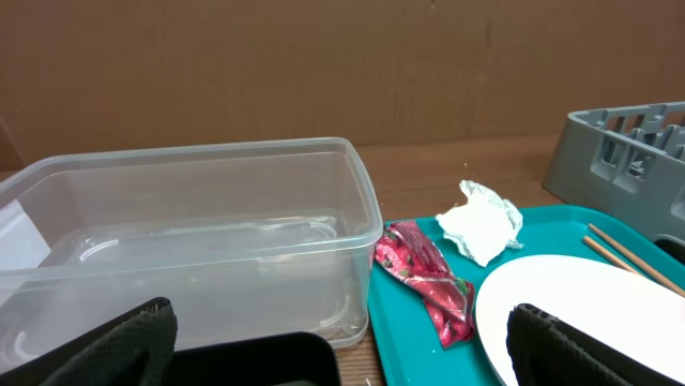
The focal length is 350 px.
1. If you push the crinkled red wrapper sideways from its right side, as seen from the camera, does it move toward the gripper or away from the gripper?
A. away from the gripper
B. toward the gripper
B.
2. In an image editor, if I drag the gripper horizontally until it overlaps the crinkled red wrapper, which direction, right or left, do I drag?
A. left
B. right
B.
